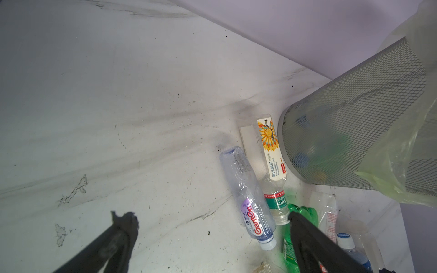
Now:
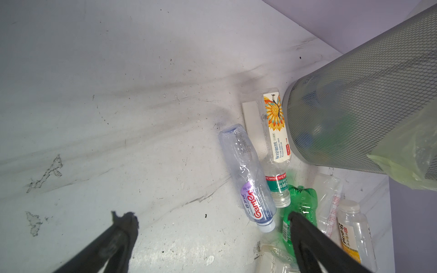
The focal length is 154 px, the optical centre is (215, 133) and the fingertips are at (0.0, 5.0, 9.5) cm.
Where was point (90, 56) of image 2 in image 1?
[114, 94]
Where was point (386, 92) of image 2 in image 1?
[364, 114]
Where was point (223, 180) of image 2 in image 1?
[225, 198]
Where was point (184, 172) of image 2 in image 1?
[189, 190]
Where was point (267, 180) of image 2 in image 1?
[265, 198]
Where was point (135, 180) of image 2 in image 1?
[146, 198]
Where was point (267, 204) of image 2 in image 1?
[267, 221]
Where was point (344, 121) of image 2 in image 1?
[333, 140]
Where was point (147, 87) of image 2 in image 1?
[158, 117]
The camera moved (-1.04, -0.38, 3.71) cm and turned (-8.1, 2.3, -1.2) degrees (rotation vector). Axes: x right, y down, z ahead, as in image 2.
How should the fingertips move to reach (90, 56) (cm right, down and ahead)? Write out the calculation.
Match in image 1: (114, 94)
Lens distortion: small, but non-square pixels can throw off triangulation
Depth ≈ 21.9 cm
Right of the camera ≈ -17.9 cm
Down from the camera ≈ -10.4 cm
Offset = (right, down, depth) − fingertips = (-17.9, -10.4, 21.9) − (0.0, 5.0, 9.5) = (-17.9, -15.4, 12.4) cm
Would the fingertips close on that exact spot? no
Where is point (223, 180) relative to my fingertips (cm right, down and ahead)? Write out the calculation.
Match in image 1: (225, 198)
Lens distortion: small
Corrected for the turn = (225, 198) rotated by (8.1, -2.3, 1.2) degrees = (217, 174)
Parallax in x = 217 − 223 = -6 px, too small to triangulate
Depth ≈ 28.6 cm
Right of the camera ≈ 1.5 cm
Down from the camera ≈ 8.1 cm
Offset = (right, down, depth) − fingertips = (1.5, 8.1, 28.6) − (0.0, 5.0, 9.5) = (1.5, 3.1, 19.1) cm
Would the fingertips close on that exact spot? no
